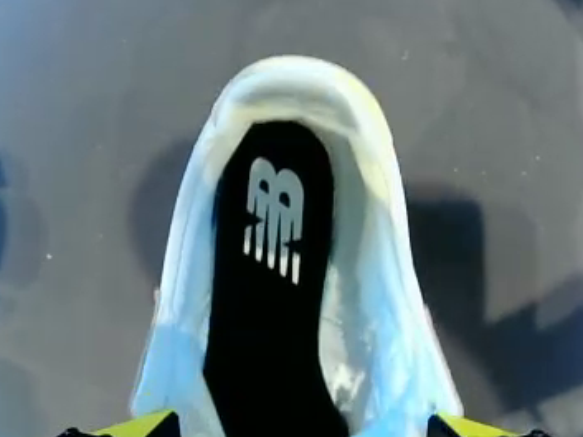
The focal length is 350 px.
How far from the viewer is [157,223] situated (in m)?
0.21

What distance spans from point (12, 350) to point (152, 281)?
160 mm

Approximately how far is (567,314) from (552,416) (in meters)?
0.09

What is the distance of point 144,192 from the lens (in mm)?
209

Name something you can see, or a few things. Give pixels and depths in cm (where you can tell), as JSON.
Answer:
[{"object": "floppy insole", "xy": [268, 360]}, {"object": "counter", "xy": [573, 211], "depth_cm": 20.3}, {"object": "shoe", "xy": [395, 314]}]

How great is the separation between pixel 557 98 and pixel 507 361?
0.21m

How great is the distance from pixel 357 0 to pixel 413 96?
0.08 metres

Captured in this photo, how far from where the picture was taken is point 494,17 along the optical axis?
0.684ft

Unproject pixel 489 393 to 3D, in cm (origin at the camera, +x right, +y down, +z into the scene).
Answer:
(14.5, 12.1, 20.0)

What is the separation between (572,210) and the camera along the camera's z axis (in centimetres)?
20.3

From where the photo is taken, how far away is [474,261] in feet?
0.67

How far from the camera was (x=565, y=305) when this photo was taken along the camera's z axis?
0.20 m

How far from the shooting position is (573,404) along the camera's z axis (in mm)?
197

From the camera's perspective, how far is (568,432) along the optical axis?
196 mm

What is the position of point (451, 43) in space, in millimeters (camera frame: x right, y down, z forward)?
(109, -130, 208)
